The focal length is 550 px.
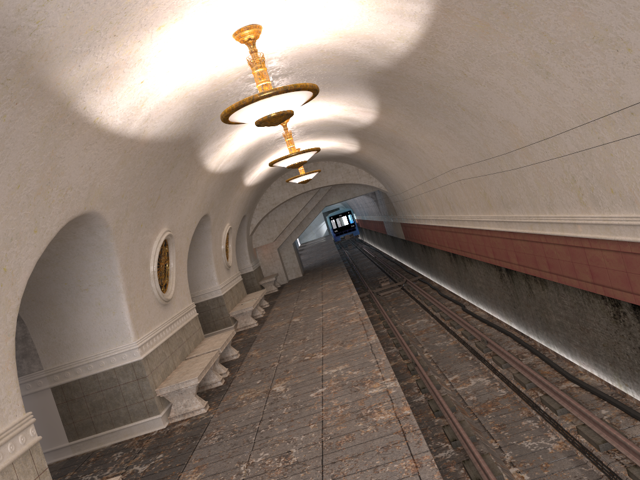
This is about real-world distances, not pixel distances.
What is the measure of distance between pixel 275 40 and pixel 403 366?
21.4 ft

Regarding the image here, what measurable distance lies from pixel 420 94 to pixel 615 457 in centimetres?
494

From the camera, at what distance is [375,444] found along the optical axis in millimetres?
4916

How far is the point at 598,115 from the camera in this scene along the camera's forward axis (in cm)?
478

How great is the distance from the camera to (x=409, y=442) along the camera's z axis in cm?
475

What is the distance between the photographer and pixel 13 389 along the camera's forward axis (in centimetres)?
457

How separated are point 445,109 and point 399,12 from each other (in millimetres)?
2745

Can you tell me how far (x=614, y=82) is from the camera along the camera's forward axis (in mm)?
4256

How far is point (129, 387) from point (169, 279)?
2.36m

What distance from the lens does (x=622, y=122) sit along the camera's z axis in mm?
4515

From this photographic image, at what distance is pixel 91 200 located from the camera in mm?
5842

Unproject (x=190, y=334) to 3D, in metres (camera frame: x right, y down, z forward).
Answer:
(-2.31, 1.68, 9.86)

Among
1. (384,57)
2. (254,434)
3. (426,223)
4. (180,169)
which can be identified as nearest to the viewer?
(254,434)

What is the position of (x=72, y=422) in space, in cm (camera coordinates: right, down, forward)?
(-331, 245, 743)

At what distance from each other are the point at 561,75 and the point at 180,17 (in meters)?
3.25

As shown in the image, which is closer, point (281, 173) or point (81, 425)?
point (81, 425)

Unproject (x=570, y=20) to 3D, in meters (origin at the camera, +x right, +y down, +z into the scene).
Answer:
(1.82, -1.60, 4.03)

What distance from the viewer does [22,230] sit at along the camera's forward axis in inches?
183

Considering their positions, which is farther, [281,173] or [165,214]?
[281,173]

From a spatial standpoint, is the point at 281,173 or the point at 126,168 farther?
the point at 281,173

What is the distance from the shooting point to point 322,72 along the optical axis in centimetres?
751

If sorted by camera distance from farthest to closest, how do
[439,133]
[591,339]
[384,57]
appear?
[439,133]
[591,339]
[384,57]

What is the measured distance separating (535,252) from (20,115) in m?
6.53
